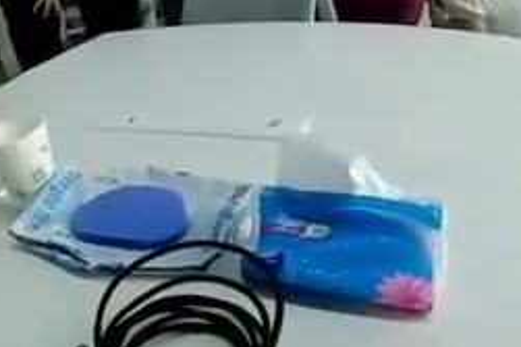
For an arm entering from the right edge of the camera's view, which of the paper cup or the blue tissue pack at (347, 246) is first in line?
The blue tissue pack.
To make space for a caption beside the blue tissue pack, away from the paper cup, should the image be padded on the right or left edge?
Right.
